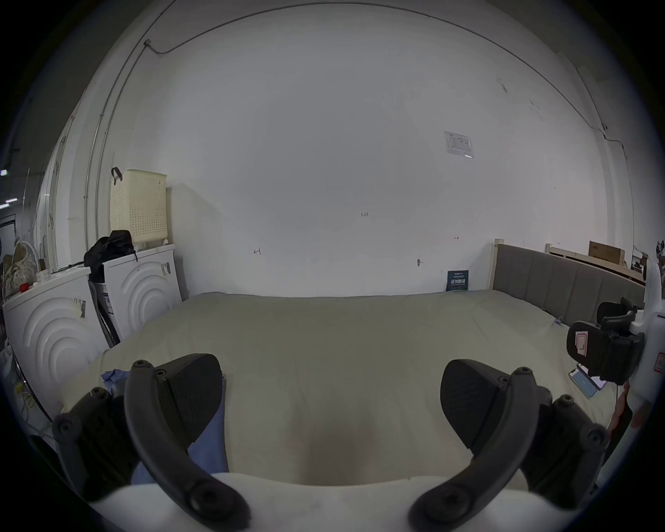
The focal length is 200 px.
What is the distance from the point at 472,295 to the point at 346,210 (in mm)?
904

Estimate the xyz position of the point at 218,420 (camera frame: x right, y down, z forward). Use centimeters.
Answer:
(-25.9, 34.7, 30.0)

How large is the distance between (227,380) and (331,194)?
3.249 ft

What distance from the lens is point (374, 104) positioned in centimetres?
92.0

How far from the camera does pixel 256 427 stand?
12.07 inches

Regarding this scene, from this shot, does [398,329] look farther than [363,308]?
No

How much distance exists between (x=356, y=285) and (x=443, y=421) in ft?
2.930

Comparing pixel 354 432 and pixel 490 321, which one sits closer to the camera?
pixel 354 432

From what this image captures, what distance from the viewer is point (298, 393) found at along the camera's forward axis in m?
0.417

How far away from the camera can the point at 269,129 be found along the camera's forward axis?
96.2cm

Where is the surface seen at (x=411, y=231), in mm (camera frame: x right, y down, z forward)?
(461, -207, 1088)

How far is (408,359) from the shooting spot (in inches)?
20.77

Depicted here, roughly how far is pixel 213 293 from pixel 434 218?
4.846 feet

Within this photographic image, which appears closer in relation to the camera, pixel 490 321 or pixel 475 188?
pixel 490 321

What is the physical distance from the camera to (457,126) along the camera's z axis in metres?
0.920

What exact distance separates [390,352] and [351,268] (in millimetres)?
625

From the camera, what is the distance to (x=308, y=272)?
1142 millimetres

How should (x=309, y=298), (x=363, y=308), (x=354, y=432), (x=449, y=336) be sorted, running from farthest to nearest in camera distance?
(x=309, y=298), (x=363, y=308), (x=449, y=336), (x=354, y=432)

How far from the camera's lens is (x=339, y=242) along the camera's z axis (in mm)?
1105

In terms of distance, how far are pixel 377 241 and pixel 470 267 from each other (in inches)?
26.96

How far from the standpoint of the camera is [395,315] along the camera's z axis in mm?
830

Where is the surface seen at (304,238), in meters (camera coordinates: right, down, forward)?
(-0.162, -0.161, 1.103)

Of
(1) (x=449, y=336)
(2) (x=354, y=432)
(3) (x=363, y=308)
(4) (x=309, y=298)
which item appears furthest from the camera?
(4) (x=309, y=298)
